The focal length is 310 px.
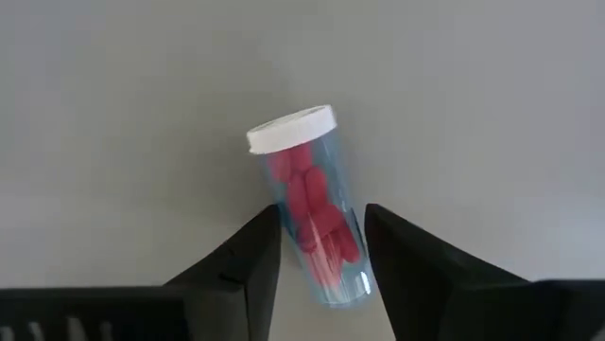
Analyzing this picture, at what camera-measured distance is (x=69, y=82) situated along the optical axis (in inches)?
3.28

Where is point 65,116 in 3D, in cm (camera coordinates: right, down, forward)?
(-6.4, -1.5, 8.4)

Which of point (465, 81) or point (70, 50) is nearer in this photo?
point (70, 50)

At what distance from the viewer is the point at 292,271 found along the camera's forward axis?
0.358 feet

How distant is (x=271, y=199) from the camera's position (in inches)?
4.07

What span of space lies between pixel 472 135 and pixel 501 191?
0.029 metres

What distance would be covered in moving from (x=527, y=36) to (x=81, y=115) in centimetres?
16.1

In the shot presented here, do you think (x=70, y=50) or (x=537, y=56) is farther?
(x=537, y=56)

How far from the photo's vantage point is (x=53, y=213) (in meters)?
0.087

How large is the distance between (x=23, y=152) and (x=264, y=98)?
69 mm

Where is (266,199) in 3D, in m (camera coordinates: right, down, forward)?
(-0.011, 0.010, 0.104)

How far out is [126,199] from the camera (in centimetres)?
9.1

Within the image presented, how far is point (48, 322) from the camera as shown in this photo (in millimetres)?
34

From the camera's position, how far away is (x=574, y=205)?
0.458ft

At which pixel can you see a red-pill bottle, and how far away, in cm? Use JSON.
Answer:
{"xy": [310, 210], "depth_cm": 9.3}

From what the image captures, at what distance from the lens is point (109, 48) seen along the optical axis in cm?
8.5

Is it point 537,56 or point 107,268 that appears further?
point 537,56

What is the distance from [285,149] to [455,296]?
0.176 feet
